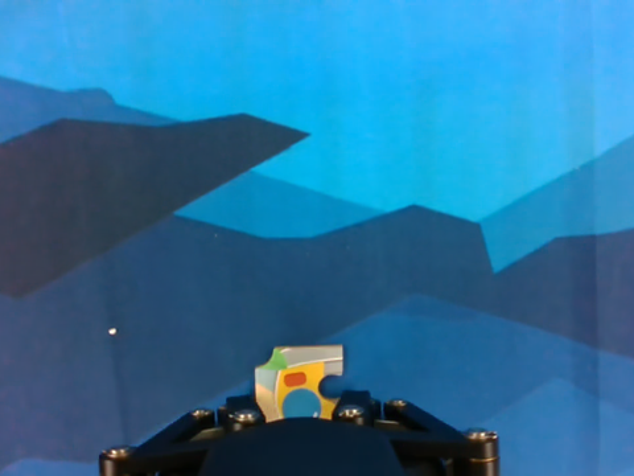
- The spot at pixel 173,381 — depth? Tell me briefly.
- 273 millimeters, roughly.
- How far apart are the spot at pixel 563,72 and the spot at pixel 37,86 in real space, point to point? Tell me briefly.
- Around 221 millimeters.
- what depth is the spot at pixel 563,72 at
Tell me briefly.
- Looks like 254 millimeters.
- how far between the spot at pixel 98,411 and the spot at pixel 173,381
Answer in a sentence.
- They're about 38 millimeters apart.
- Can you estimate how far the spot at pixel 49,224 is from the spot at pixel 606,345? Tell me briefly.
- Roughly 255 millimeters.
